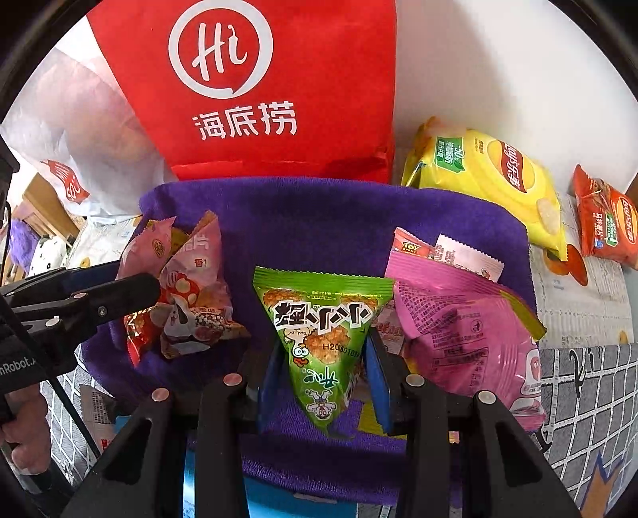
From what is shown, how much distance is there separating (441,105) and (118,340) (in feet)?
1.28

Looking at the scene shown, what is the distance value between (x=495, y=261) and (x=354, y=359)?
4.88 inches

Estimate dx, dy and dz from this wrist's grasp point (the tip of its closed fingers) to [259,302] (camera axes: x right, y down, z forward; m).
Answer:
(-0.048, -0.014, 0.046)

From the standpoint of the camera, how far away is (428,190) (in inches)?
6.71

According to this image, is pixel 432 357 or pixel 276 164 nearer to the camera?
pixel 432 357

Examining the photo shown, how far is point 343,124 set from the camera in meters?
0.14

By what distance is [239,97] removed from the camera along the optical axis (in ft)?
0.44

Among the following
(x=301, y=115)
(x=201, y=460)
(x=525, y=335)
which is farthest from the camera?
(x=301, y=115)

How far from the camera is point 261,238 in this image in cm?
20.0

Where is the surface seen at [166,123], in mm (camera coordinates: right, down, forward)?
(-141, -133, 158)

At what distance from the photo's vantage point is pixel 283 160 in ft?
0.59

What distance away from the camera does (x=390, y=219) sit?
182 millimetres

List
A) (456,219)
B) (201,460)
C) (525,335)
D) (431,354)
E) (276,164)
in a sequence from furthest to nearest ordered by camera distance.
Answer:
(276,164), (456,219), (431,354), (525,335), (201,460)

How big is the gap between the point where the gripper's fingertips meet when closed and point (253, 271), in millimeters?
89

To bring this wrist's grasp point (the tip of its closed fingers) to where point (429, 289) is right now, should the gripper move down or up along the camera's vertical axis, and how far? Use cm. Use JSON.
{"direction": "up", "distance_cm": 2.7}

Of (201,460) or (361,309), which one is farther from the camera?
(361,309)

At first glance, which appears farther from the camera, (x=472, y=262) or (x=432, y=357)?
(x=472, y=262)

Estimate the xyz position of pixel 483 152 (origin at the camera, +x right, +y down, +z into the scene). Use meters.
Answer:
(0.149, -0.110, 0.174)

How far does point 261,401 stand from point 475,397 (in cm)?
7.2

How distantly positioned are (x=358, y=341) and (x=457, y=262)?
0.10 m

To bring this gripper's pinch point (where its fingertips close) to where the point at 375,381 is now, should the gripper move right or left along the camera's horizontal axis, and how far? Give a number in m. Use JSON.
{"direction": "right", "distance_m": 0.019}

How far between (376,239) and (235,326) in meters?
0.12

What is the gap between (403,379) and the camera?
7.7 centimetres

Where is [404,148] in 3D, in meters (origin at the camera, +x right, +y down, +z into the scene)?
(0.089, -0.134, 0.235)

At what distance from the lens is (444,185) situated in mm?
172

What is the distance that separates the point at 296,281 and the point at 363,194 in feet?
0.31

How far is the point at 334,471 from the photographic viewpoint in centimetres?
10.6
